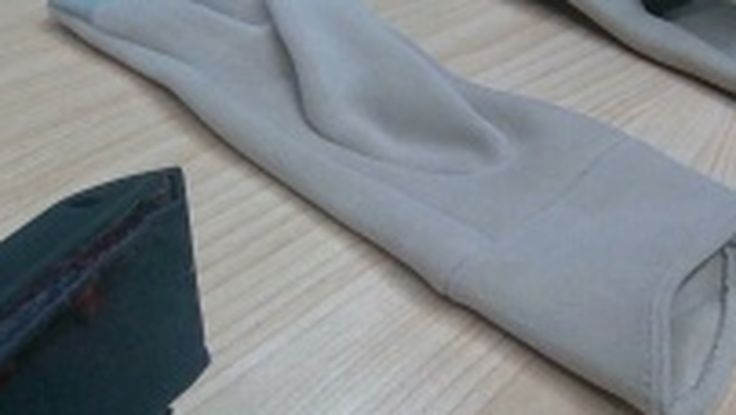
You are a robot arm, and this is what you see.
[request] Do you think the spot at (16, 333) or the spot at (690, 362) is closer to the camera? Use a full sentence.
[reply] The nearer to the camera, of the spot at (16, 333) and the spot at (690, 362), is the spot at (16, 333).
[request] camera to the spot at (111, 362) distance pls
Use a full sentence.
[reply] Relative to the camera, the spot at (111, 362) sits at a depth of 0.083 m.
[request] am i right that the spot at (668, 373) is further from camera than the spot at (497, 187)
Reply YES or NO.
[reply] NO
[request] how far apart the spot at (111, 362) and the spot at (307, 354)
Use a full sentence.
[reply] The segment joining the spot at (111, 362) and the spot at (307, 354) has a length of 0.093 m.
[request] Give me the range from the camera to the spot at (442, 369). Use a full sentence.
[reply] From where the picture was taken, the spot at (442, 369) is about 0.171 m away.
